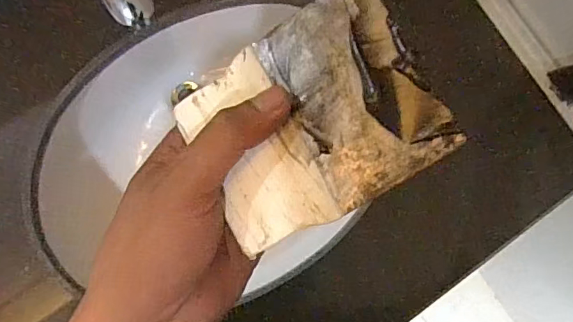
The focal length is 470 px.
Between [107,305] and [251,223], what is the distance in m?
0.068

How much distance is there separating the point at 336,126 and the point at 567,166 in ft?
1.545

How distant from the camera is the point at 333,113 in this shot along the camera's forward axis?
0.665ft

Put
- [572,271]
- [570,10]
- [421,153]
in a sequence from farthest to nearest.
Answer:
[572,271], [570,10], [421,153]

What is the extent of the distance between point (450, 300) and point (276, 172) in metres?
1.377

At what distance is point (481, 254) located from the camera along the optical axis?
0.538 m

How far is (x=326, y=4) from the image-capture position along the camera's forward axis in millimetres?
206

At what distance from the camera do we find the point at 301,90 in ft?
0.681

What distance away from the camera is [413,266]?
0.549 metres

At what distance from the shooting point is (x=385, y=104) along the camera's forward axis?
0.192 meters

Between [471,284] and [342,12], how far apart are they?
139.2cm

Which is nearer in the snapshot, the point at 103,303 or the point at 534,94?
the point at 103,303

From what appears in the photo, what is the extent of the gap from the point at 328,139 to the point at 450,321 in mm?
1392

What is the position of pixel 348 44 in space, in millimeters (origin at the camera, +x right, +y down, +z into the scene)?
(27, -51, 201)

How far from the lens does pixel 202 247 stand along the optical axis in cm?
20.3

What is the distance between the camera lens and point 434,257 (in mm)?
546

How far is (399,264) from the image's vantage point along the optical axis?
54.9 centimetres

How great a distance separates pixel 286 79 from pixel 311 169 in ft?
0.140

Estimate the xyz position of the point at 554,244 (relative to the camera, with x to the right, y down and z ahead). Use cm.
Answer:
(85.0, 26.5, 142.9)

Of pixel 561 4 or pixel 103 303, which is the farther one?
pixel 561 4

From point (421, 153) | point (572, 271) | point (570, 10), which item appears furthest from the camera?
point (572, 271)

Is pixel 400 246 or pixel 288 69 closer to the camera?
pixel 288 69

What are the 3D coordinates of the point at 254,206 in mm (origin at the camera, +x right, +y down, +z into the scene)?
(-14, 20, 208)
